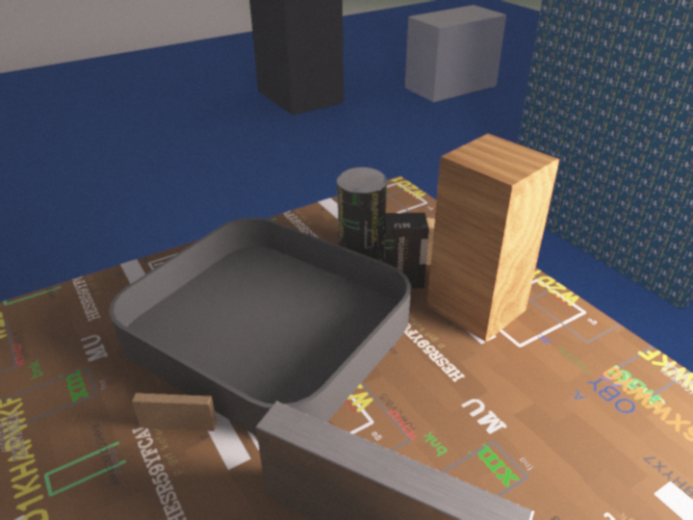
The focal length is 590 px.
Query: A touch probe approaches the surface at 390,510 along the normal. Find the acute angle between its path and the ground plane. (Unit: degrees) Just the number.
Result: 0
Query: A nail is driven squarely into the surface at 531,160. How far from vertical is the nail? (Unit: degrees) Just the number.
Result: 0
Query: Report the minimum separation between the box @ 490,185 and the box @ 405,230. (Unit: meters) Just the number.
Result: 0.026
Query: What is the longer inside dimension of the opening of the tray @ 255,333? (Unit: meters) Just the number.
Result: 0.284
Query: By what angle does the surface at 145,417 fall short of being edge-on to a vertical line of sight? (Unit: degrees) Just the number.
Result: 0
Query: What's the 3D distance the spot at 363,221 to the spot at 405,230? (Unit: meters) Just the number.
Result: 0.073
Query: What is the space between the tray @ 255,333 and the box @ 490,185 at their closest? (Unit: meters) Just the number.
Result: 0.028
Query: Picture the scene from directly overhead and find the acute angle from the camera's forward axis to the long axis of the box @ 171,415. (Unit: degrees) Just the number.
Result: 86
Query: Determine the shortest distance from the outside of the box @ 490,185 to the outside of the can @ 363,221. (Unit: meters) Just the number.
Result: 0.108
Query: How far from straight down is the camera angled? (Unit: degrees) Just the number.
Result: 54
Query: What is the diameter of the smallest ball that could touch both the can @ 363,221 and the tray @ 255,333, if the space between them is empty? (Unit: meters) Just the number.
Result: 0.029
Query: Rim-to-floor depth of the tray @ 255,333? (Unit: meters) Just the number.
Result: 0.046
